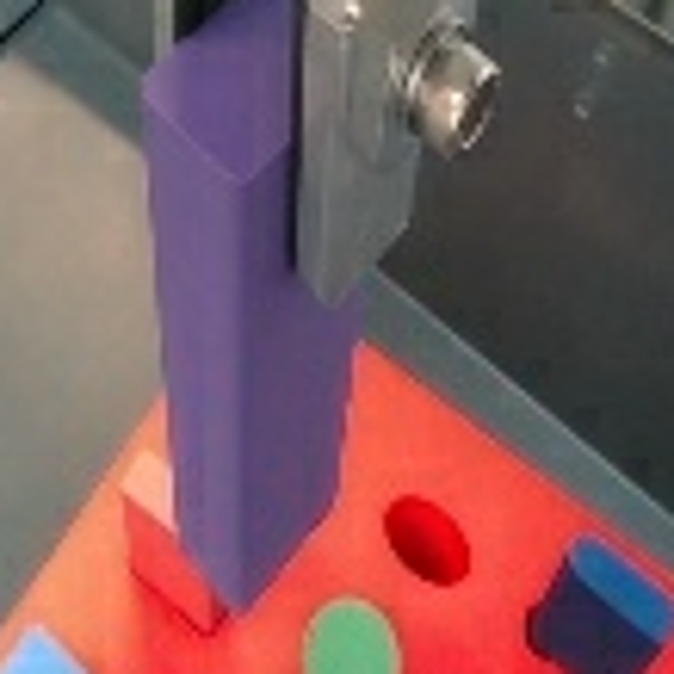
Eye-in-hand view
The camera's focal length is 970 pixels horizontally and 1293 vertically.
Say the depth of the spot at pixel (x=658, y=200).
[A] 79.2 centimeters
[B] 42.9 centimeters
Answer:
[B]
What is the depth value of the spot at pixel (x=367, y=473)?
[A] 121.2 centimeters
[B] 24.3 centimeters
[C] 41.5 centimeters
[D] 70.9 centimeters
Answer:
[C]
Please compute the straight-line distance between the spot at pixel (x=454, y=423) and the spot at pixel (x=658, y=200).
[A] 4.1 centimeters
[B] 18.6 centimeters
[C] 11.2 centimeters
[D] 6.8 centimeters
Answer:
[C]
